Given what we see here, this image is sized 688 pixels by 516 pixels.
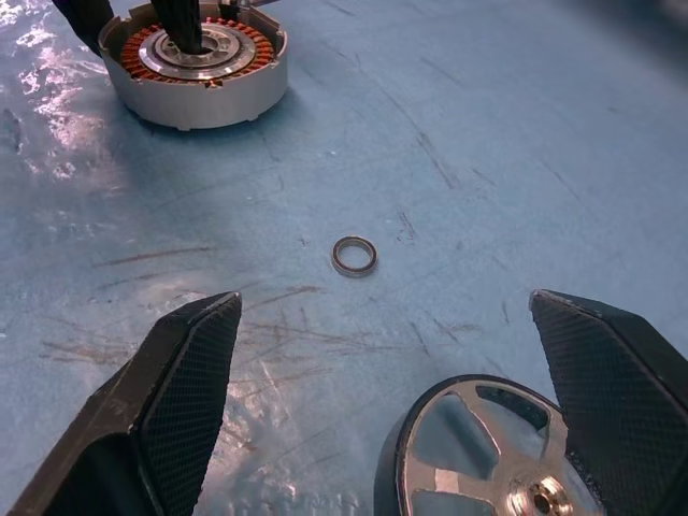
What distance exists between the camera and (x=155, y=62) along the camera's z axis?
0.710 feet

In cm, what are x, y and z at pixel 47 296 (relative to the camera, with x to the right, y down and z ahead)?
(-11.3, 1.4, 16.2)

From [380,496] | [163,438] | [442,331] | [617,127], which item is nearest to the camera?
[163,438]

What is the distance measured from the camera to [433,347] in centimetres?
17.1

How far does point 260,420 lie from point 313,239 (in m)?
0.083

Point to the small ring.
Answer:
[354, 255]

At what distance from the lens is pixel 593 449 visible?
0.255ft

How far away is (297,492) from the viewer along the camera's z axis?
0.135m

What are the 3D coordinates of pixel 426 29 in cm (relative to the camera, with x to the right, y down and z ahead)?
(6.8, -18.0, 33.1)

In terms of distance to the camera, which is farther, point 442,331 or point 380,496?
point 442,331

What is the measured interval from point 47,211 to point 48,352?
6.9 cm

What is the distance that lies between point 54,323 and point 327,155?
0.147m

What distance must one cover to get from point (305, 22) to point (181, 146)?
0.519ft

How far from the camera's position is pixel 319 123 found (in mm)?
245

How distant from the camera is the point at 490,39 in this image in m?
0.335

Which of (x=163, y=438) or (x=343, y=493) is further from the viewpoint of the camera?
(x=343, y=493)

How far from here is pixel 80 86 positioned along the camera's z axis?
23.6cm

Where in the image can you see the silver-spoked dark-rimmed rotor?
[490,456]

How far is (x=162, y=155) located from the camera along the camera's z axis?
0.214 metres
